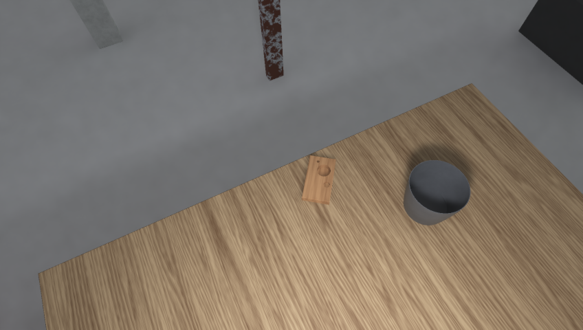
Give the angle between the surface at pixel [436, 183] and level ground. About 80 deg.
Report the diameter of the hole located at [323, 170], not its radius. About 3 cm.
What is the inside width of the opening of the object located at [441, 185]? About 12 cm.
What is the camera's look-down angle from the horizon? About 60 deg.
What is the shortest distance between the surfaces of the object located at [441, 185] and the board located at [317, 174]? About 16 cm.
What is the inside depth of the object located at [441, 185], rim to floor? About 9 cm.
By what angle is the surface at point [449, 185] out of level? About 82 deg.
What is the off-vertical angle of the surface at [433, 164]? About 4 deg.
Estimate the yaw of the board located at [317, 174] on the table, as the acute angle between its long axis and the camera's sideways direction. About 79 deg.
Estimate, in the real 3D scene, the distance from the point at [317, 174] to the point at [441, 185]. About 28 cm.
